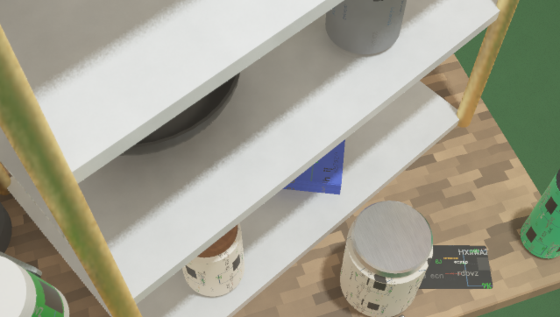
**Estimate the true distance between the bottle located at x=3, y=307 and the card located at x=458, y=268.**
53.7 centimeters

**Estimate the true distance between the surface at x=75, y=95 and the surface at x=330, y=154.**
45.6 centimeters

**Estimate the true distance between the surface at x=115, y=163 and the surface at x=194, y=285.**
18.6 centimeters

**Estimate the true distance between the surface at x=413, y=181 and the surface at x=526, y=241.**
14.9 centimeters

**Depth of the bottle located at x=3, y=307 from the viewer?**
40.6 centimeters

**Would you say the surface at x=526, y=241 is behind the surface at x=115, y=163, depth-wise, from the camera's view?**
Yes

**Find the distance between the card located at x=458, y=268 and the camera.**
79.7 centimeters

